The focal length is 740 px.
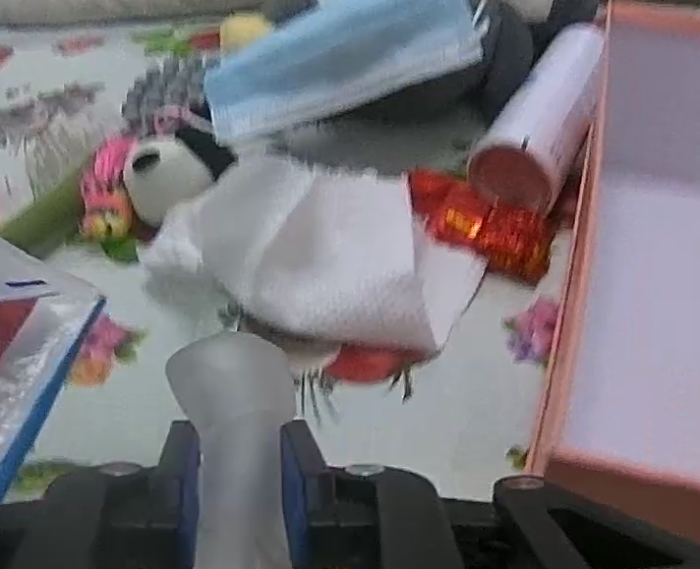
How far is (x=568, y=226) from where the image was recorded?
444 millimetres

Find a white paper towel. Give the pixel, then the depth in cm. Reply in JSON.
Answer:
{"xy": [320, 246], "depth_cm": 38.6}

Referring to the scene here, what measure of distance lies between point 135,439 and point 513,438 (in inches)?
7.09

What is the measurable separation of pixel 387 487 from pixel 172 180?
35.1 centimetres

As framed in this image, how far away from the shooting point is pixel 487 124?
531 mm

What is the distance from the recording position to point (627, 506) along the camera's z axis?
181 mm

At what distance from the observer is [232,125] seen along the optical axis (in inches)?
17.66

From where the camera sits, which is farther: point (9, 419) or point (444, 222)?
point (444, 222)

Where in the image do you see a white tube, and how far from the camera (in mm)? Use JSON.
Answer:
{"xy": [542, 128], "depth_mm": 428}

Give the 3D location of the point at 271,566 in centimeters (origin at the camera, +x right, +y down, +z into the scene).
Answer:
(-1.4, 5.4, 13.2)

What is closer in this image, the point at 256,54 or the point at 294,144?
the point at 256,54

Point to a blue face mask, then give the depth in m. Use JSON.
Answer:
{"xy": [340, 59], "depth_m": 0.434}

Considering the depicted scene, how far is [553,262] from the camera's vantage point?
1.383ft

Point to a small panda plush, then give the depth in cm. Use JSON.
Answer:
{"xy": [168, 167], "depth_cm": 42.2}

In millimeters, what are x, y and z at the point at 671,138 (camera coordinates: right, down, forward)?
(218, -94, 448)

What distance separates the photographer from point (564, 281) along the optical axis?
1.299 feet

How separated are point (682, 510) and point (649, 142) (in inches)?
13.34

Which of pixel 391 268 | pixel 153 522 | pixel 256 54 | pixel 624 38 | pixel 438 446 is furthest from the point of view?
pixel 256 54

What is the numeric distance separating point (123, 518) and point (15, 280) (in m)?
0.133

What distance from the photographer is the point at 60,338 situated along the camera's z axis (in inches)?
8.16

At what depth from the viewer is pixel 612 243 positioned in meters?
0.424
